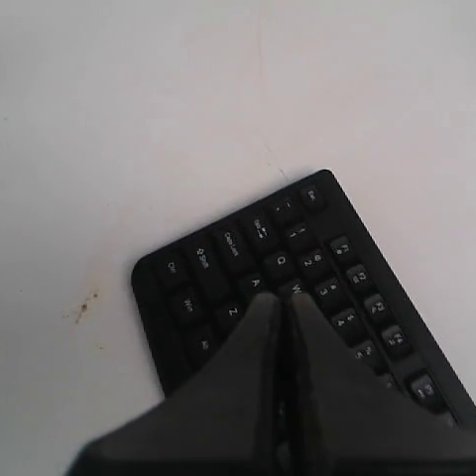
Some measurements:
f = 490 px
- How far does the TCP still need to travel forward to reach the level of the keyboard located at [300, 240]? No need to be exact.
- 16 centimetres
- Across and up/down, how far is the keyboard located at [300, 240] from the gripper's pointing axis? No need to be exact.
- 2 centimetres right and 4 centimetres down
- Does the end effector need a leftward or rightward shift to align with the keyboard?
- right
